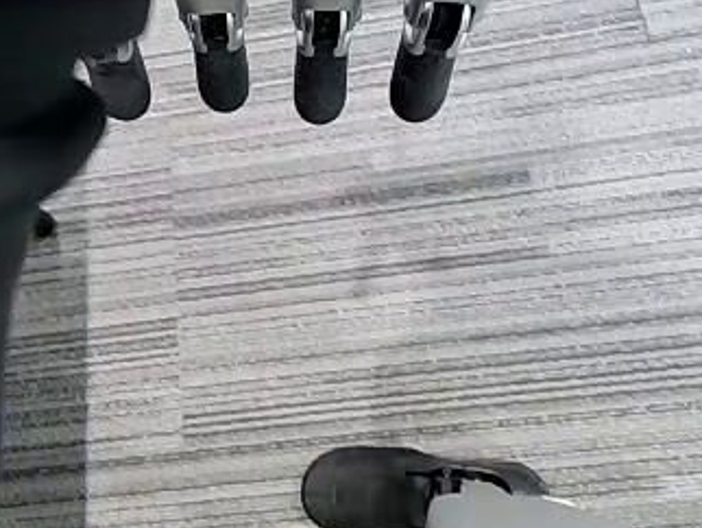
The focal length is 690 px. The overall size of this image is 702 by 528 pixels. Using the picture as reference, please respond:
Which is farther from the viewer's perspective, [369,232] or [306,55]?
[369,232]

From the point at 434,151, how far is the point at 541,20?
0.146m

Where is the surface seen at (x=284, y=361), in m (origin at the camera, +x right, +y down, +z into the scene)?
(-0.055, 0.078, 0.554)

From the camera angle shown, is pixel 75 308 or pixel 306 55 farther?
pixel 75 308

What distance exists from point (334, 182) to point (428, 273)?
0.107 meters

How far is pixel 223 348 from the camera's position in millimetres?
557

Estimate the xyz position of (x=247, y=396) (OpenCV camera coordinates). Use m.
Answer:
(-0.084, 0.105, 0.551)

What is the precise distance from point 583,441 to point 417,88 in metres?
0.420

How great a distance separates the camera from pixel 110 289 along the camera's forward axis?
0.569 metres

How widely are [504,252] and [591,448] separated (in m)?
0.152

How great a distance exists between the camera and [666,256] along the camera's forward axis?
0.552 metres

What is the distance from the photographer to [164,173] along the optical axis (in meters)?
0.582

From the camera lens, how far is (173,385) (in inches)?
21.85

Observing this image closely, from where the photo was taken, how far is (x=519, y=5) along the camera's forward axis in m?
0.591

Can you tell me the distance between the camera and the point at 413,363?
55.0 cm

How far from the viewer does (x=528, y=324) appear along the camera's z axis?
0.550 meters

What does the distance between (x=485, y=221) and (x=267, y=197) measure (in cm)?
17.9

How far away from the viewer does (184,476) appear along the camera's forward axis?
54.4cm

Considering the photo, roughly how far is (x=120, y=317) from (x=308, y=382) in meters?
0.168

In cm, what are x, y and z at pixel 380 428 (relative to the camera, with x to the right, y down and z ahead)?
(2.0, 12.5, 54.5)
